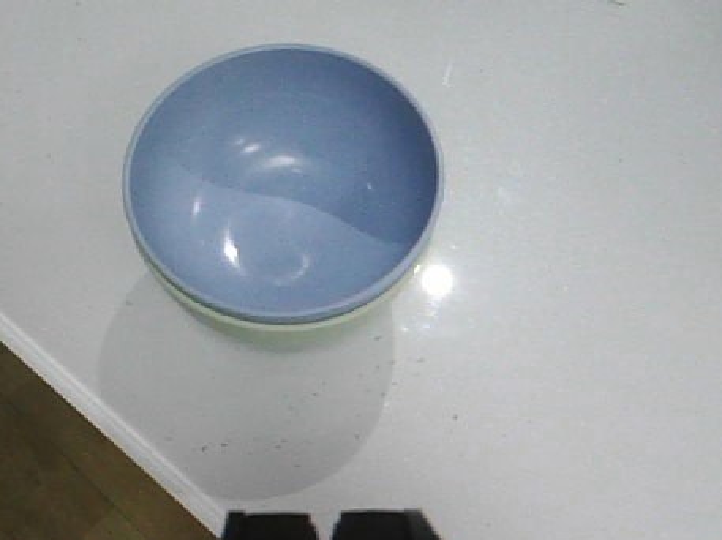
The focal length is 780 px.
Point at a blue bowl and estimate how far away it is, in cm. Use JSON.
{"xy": [282, 182], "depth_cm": 38.7}
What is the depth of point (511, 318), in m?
0.38
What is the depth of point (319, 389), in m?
0.37
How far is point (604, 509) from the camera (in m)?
0.34
